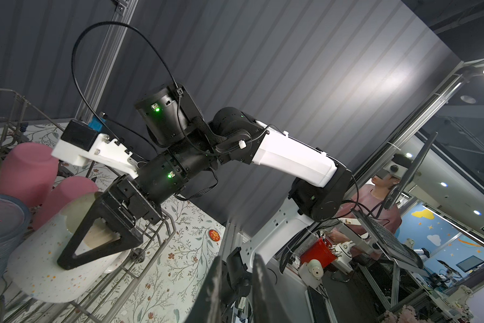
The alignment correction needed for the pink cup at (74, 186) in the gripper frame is 30cm left and 10cm down.
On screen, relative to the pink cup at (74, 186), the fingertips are lower.
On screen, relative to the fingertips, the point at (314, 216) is higher.
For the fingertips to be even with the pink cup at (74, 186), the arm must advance 22cm.
